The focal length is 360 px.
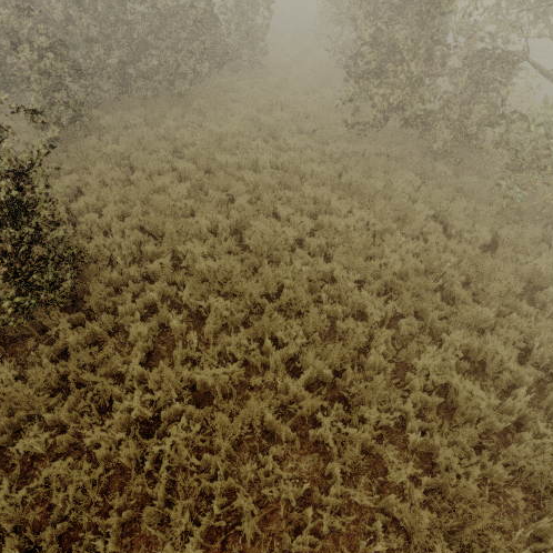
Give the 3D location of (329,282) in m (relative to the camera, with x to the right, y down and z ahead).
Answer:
(1.04, 0.10, 6.96)

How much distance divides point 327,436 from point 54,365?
158 inches

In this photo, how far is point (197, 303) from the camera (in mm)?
6120

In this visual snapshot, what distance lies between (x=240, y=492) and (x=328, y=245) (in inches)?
196

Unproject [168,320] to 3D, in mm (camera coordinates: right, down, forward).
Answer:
(-1840, 726, 6133)

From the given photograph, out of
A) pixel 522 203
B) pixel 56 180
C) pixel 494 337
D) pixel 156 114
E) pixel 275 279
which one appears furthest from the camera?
pixel 156 114

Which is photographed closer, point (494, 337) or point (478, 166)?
point (494, 337)

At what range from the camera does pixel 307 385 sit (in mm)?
5522

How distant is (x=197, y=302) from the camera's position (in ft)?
20.0

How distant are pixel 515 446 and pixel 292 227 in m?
5.42

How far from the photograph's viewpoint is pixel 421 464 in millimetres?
4790

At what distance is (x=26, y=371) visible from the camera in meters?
5.43

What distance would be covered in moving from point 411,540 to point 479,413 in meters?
1.87

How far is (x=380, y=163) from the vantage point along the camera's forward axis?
955 centimetres

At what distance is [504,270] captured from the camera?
6.58 m

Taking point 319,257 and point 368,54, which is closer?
point 319,257

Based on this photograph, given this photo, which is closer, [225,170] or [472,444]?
[472,444]

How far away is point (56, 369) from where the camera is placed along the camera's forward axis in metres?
5.36

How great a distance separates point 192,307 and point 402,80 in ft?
25.3

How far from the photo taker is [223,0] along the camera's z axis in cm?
1231

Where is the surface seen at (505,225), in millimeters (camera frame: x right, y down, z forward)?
(5388, -1208, 8215)

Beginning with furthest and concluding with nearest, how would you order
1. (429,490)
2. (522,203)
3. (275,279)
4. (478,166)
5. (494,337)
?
(478,166)
(522,203)
(275,279)
(494,337)
(429,490)
